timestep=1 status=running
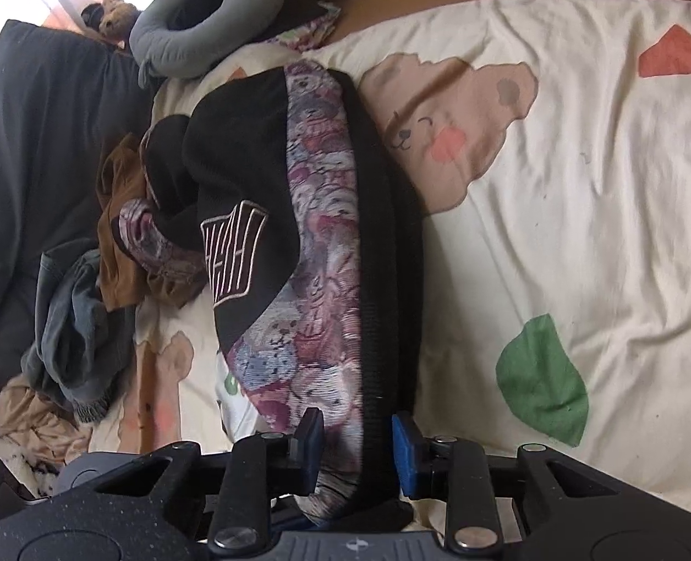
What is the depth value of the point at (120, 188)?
22.2 inches
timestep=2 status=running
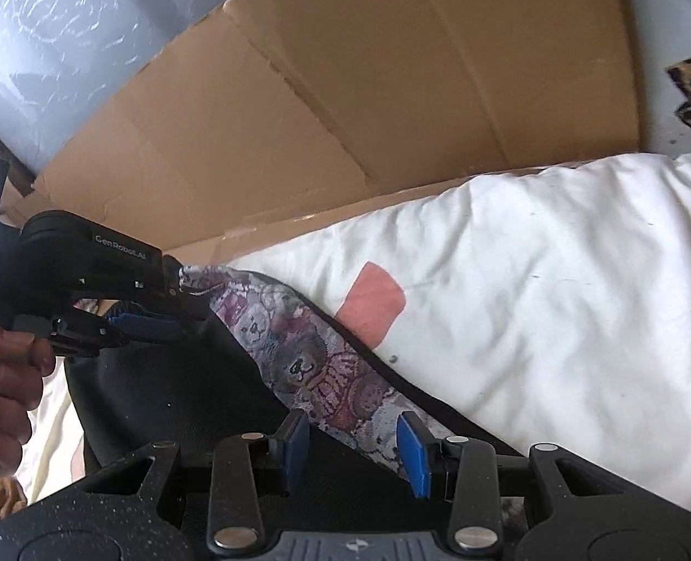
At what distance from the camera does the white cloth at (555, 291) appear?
7.7 inches
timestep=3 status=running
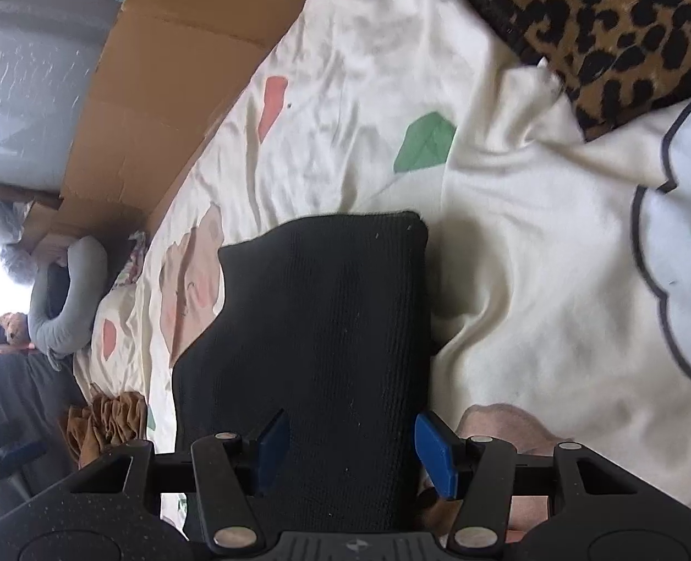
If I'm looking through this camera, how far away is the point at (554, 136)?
6.7 inches
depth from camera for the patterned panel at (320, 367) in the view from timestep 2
9.4 inches
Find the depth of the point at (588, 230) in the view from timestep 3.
5.5 inches
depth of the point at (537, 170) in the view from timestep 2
10.5 inches
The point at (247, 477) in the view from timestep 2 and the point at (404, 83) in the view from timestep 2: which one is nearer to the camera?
The point at (247, 477) in the view from timestep 2
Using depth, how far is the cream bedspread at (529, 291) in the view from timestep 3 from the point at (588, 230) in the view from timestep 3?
1.5 inches
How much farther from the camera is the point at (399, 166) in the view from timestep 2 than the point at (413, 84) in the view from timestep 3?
2.9 inches
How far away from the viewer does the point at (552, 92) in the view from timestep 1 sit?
10.7 inches
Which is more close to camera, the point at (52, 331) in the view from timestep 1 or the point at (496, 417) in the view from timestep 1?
The point at (496, 417) in the view from timestep 1
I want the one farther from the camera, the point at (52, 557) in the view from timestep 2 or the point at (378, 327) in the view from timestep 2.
The point at (378, 327) in the view from timestep 2
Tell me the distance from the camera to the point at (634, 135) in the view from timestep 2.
8.8 inches
